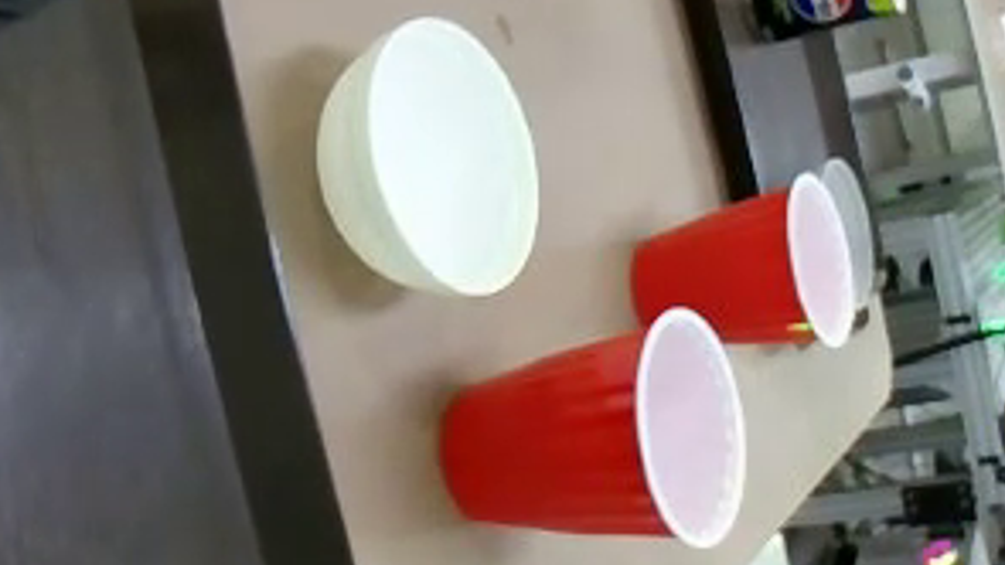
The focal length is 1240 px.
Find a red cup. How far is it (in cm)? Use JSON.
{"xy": [614, 437], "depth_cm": 45.6}
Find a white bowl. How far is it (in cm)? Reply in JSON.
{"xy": [424, 144], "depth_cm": 47.3}
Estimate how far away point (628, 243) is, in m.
0.705
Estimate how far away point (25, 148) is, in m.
0.356
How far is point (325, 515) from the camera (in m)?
0.415
